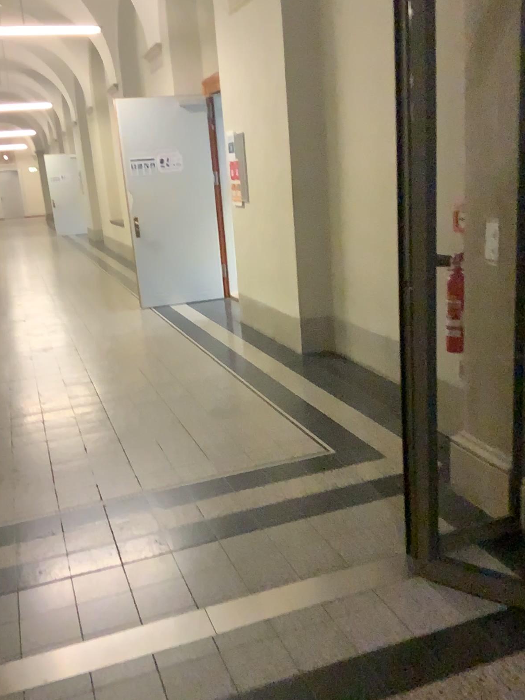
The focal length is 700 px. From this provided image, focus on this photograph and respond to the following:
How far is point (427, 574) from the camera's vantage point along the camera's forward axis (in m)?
2.56

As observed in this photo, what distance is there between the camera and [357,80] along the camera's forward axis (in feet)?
15.7

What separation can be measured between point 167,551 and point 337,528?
2.34ft

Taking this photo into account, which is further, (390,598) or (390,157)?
(390,157)

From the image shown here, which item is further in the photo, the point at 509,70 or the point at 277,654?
the point at 509,70

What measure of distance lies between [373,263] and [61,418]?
2346 millimetres

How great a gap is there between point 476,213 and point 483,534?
1292 millimetres

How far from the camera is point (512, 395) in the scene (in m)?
2.54

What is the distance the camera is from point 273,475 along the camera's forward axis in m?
3.55

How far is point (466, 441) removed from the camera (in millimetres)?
3096

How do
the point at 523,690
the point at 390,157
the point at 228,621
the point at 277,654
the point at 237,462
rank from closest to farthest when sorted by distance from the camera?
1. the point at 523,690
2. the point at 277,654
3. the point at 228,621
4. the point at 237,462
5. the point at 390,157

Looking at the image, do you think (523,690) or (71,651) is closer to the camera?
(523,690)

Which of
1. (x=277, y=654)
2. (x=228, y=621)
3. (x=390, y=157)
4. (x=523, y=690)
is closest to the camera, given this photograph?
(x=523, y=690)

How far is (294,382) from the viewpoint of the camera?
195 inches

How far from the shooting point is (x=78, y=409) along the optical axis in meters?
4.75

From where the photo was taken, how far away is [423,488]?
8.12ft

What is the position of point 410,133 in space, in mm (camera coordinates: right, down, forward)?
(458, -670, 2188)

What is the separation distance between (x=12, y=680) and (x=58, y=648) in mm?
185

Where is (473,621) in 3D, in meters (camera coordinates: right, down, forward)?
(0.69, 0.89, 2.31)

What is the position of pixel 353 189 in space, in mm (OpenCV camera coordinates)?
(643, -1125, 4964)

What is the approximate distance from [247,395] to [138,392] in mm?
812

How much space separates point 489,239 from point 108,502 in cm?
210

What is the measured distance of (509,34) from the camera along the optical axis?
2469 millimetres
